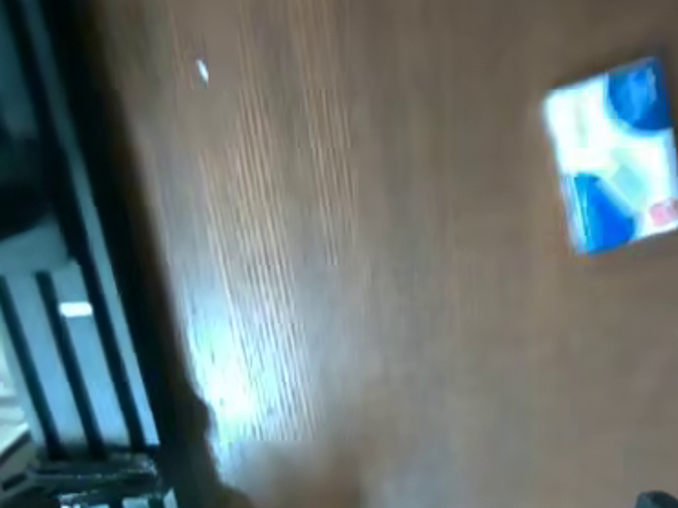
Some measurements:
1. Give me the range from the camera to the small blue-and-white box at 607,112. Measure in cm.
17.7 centimetres
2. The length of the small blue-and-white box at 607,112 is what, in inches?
2.0 inches
